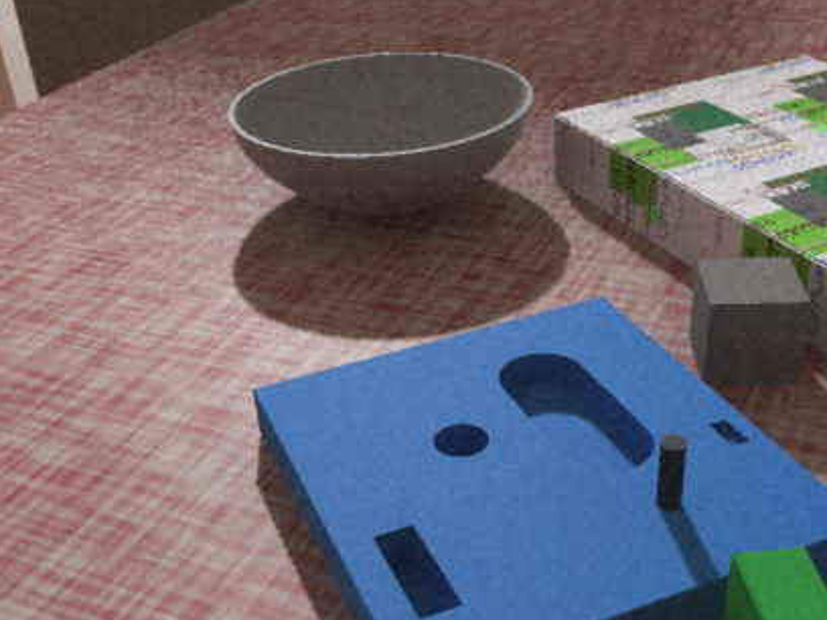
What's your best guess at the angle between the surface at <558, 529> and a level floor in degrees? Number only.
0
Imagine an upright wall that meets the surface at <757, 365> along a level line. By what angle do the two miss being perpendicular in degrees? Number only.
90
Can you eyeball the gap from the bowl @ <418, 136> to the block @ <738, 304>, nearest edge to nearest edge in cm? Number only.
12.6
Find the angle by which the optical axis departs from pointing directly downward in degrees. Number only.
60
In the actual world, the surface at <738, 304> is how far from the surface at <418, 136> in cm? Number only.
26.3
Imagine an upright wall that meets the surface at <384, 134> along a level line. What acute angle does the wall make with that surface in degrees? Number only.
54
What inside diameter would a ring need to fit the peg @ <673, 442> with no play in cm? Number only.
0.7
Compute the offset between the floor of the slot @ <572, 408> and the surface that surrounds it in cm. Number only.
1.3
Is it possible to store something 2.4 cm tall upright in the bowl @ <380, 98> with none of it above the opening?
yes
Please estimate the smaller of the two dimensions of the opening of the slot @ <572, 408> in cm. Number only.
3.1
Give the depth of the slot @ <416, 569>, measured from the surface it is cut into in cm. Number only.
1.4
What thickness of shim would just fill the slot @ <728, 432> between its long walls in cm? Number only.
0.6
